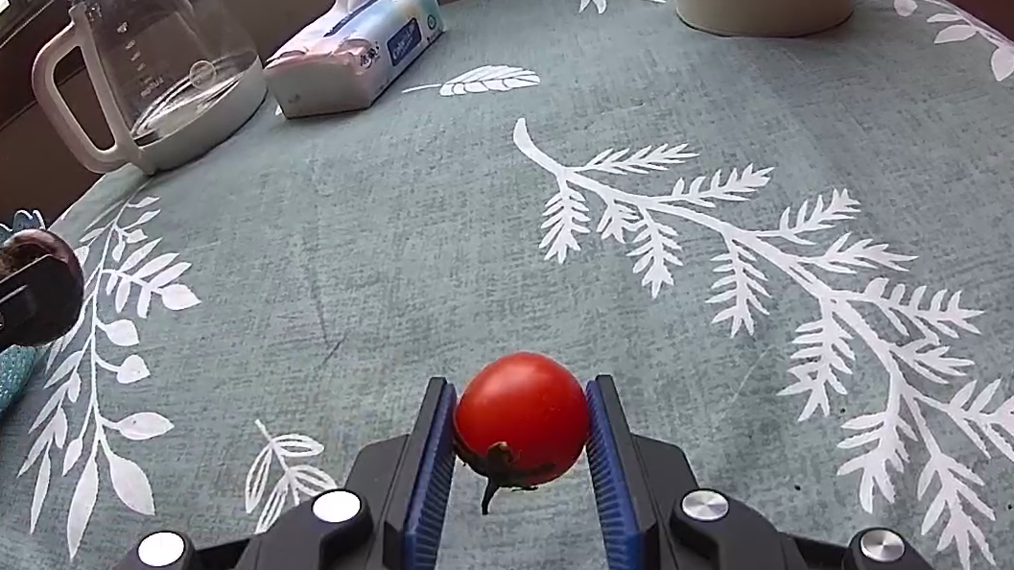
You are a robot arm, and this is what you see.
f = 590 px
Would turning the camera left swing it away from or toward the passion fruit near (38, 246)?
(1) away from (2) toward
(2)

After rotating the image a quarter turn to the right, would the red cherry tomato near (520, 415) sit above or below the passion fruit near (38, 246)?
(1) below (2) above
(1)

Plotting raw top-origin pixel (x, y) centers on a standard y-up chart, which point sits nearer the chart's top, the passion fruit near (38, 246) or the red cherry tomato near (520, 415)?
(1) the passion fruit (2) the red cherry tomato
(2)

